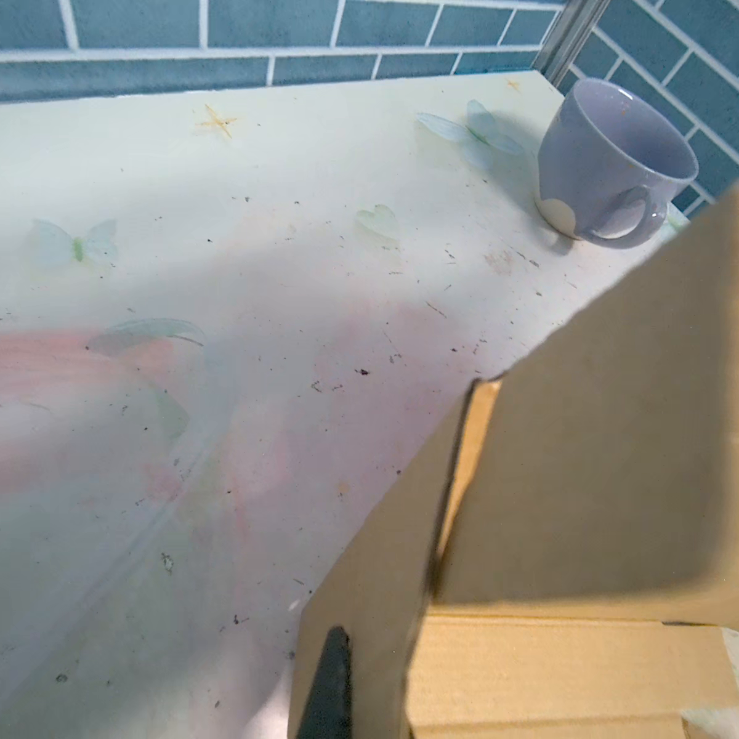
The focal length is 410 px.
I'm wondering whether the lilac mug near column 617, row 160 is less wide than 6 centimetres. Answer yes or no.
no

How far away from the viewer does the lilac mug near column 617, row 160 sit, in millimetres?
303 millimetres

